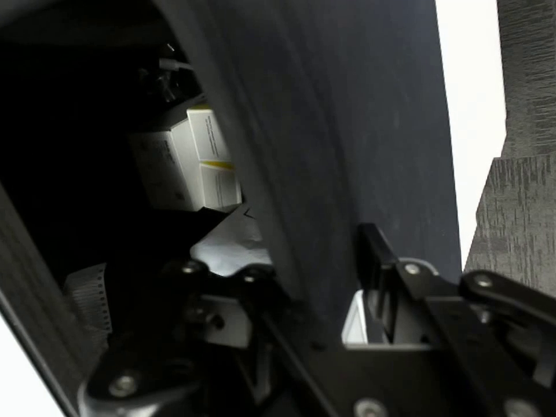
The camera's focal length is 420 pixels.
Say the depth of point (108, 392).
Estimated at 3.1 inches.
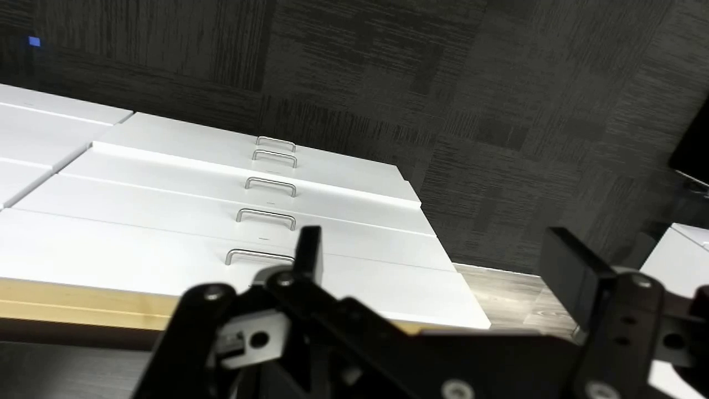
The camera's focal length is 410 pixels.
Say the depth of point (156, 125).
Estimated at 42.3 inches.
